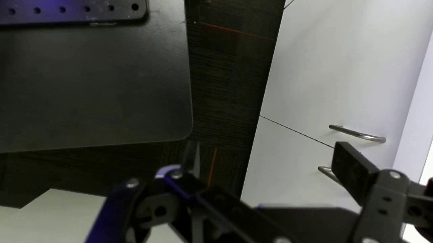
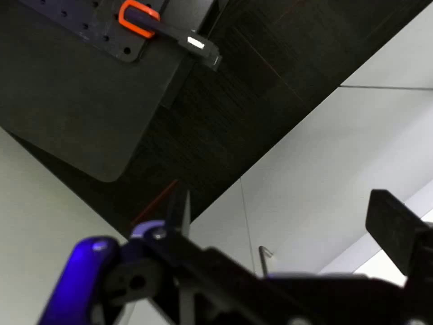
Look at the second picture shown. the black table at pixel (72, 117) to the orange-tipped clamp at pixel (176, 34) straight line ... 16.9 centimetres
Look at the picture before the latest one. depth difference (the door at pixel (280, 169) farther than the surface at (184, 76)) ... 38.5 centimetres
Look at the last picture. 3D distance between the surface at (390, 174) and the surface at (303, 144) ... 41.3 centimetres
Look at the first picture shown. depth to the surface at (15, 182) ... 115.4 centimetres
